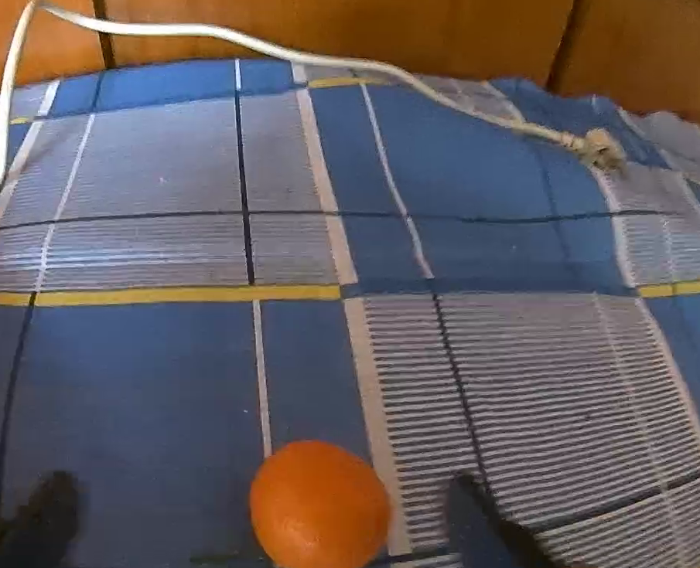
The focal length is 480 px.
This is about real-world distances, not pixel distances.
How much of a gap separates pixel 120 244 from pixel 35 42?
23.0cm

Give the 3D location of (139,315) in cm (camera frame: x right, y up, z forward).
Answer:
(-8.2, -1.2, 17.4)

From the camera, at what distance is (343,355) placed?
18.1 cm

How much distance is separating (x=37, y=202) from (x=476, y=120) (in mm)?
252

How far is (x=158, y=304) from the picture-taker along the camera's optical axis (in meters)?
0.179

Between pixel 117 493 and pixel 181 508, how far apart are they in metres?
0.022

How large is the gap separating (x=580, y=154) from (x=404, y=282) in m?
0.196

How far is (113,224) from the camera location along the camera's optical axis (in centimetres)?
20.1

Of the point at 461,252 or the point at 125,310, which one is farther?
the point at 461,252

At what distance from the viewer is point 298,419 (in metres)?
0.161

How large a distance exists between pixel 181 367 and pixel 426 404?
93 millimetres

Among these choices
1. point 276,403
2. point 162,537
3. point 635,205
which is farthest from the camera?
point 635,205

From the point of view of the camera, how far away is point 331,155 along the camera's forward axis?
25.9cm

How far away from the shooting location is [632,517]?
15.6cm

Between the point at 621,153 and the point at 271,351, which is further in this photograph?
the point at 621,153

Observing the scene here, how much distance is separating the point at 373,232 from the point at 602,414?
0.137 metres

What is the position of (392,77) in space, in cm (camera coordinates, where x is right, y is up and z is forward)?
(3.4, 14.4, 31.0)

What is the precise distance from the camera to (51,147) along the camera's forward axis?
233 mm

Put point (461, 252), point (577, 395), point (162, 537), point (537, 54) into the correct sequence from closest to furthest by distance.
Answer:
1. point (162, 537)
2. point (577, 395)
3. point (461, 252)
4. point (537, 54)

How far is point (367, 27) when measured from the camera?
337 mm

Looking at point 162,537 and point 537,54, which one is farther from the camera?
point 537,54

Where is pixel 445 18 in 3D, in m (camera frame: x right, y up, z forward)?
(0.087, 0.217, 0.341)

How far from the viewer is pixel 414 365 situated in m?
0.185
